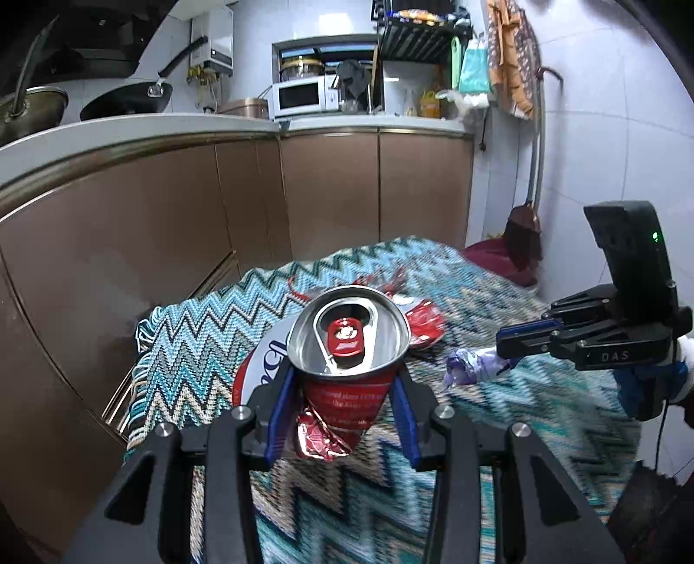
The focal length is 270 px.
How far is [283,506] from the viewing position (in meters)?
0.15

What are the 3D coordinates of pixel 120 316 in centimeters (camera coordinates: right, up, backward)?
(-34.5, -3.8, -30.4)

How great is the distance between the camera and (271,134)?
947 mm

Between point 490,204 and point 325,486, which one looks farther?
point 490,204

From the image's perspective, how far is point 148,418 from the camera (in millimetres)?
206

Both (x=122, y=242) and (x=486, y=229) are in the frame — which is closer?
(x=122, y=242)

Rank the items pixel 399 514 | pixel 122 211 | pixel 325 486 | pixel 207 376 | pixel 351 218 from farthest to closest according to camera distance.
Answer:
pixel 351 218 → pixel 122 211 → pixel 207 376 → pixel 325 486 → pixel 399 514

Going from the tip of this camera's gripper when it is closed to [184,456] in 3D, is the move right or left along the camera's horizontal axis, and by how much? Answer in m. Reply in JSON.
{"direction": "left", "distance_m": 0.050}

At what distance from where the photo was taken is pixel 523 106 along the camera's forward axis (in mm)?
644

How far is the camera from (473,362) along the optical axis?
0.19m

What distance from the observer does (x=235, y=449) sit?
61 millimetres

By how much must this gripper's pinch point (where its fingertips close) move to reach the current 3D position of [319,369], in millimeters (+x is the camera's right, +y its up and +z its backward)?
(-10, 4, 28)

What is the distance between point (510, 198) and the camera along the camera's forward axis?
0.96m

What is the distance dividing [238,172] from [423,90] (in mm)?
1349

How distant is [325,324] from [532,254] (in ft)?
2.83

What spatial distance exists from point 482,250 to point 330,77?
4.456 ft

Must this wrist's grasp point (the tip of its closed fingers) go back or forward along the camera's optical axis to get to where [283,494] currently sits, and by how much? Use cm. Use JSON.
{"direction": "forward", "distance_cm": 3.4}

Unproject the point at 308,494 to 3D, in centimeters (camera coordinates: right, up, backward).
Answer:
(-2.8, -16.1, -16.5)

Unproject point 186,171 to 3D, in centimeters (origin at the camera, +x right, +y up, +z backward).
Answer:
(-33.4, 25.7, -45.3)

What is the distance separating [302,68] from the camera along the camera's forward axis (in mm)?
1275

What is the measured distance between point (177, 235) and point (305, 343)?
0.48 m

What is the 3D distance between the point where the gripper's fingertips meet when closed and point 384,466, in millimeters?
129

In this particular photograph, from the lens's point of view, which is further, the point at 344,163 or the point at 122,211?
the point at 344,163

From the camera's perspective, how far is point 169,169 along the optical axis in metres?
0.40

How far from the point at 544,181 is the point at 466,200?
1.536ft

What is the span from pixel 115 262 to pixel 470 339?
20.49 inches

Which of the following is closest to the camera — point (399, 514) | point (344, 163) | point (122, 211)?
point (399, 514)
